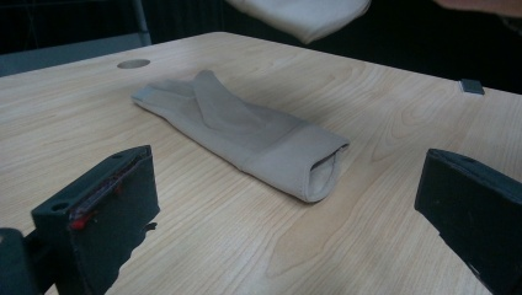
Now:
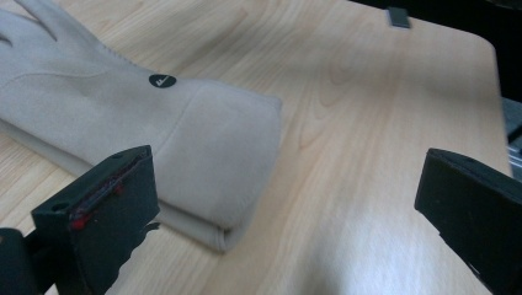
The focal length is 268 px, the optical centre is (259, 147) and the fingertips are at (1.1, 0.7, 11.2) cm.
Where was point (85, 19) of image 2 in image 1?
[220, 75]
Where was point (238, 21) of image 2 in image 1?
[327, 82]
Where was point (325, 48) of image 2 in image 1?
[399, 102]
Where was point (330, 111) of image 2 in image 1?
[400, 141]
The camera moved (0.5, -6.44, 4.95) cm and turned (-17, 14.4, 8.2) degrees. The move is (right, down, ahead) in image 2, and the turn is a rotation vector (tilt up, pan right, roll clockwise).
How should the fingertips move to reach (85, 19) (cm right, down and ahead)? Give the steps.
In image 1: (220, 75)
Lens distortion: small
Corrected for the turn = (220, 75) rotated by (17, -14.4, -8.2) degrees = (116, -18)
Shift in y = -18 - 19 = -37 px
Pixels from centre = -18 - 147 = -165 px
Depth = (focal length · move down - pixels from centre · move ahead) / shift = (268 · (-6.44) - (-165) · 4.95) / (-37) = (-1725.92 - (-816.75)) / (-37) = -909.17 / (-37) = 24.6 cm
Right of the camera ≈ -16.2 cm
Down from the camera ≈ -12.0 cm
From the fingertips = (right, down, depth) - fingertips = (-16.2, -12.0, 24.6) - (1.1, 0.7, 11.2) = (-17.3, -12.7, 13.4) cm
Would closing now pinch that exact spot? no
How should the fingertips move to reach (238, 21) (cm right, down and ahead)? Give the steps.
In image 1: (327, 82)
Lens distortion: small
Corrected for the turn = (327, 82) rotated by (17, -14.4, -8.2) degrees = (245, -14)
Shift in y = -14 - 21 = -35 px
Pixels from centre = -14 - 147 = -161 px
Depth = (focal length · move down - pixels from centre · move ahead) / shift = (268 · (-6.44) - (-161) · 4.95) / (-35) = (-1725.92 - (-796.95)) / (-35) = -928.97 / (-35) = 26.5 cm
Right of the camera = (x - centre x) · depth / focal length = (238 - 259) · 26.5 / 268 = -2.1 cm
Down from the camera = (y - centre y) · depth / focal length = (21 - 147) · 26.5 / 268 = -12.5 cm
From the fingertips = (right, down, depth) - fingertips = (-2.1, -12.5, 26.5) - (1.1, 0.7, 11.2) = (-3.2, -13.2, 15.3) cm
Would closing now pinch that exact spot? no
